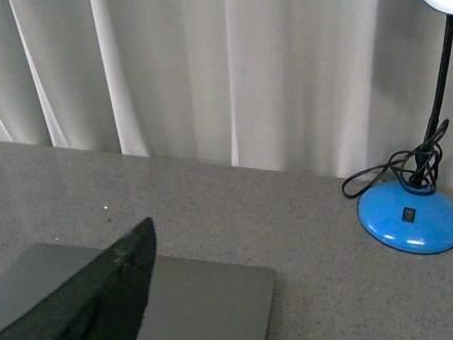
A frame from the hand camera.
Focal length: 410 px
[request] Does the end effector need a leftward or rightward shift to align with the laptop lid located at (x=205, y=319)? Tell me briefly.
[reply] Going by the photo, left.
[request] After going 40cm forward, am I still short of the laptop lid located at (x=205, y=319)?
[reply] nope
[request] in gripper-cam coordinates, is the laptop lid located at (x=205, y=319) an up move or a down move? Answer in a sentence.
[reply] Shift down.
